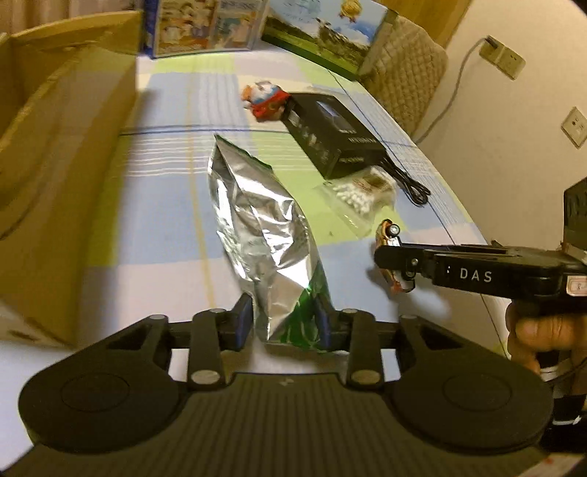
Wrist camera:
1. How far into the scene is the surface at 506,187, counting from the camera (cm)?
approx. 65.3 cm
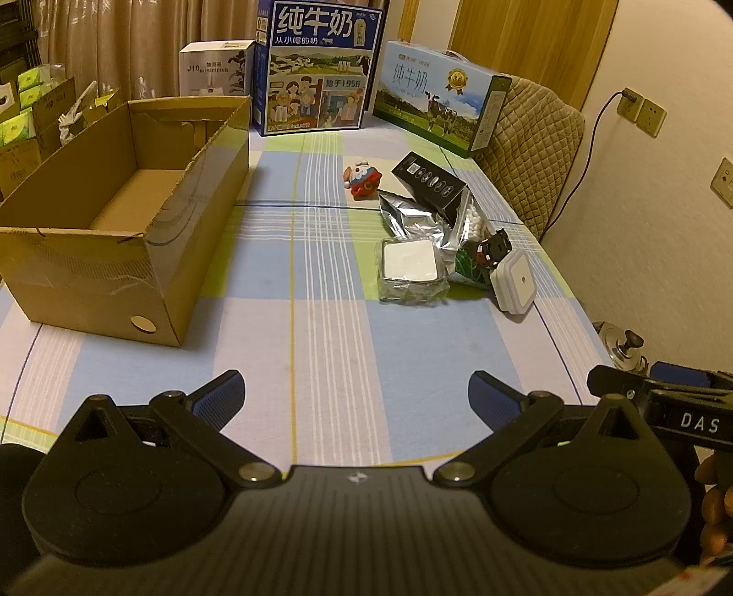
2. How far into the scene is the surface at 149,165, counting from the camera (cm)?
approx. 47.0 cm
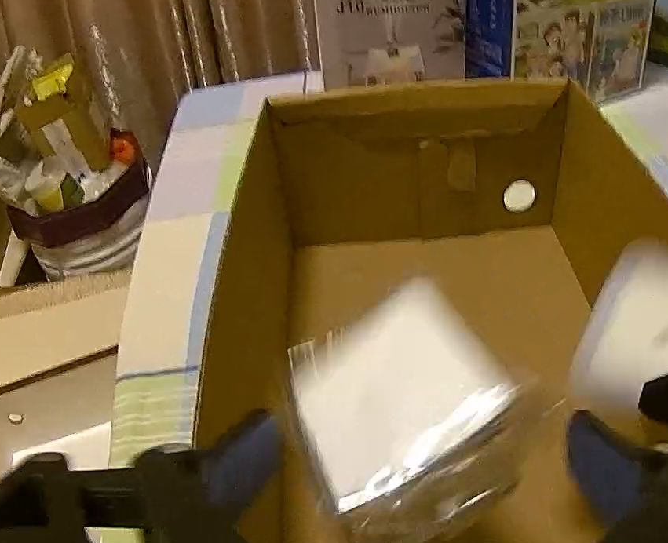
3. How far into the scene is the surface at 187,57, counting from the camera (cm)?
approx. 149.6 cm
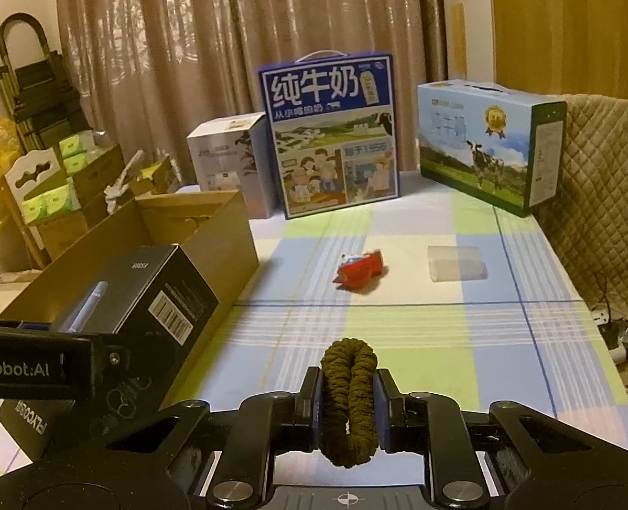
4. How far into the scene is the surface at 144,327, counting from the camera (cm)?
approx. 16.5 cm
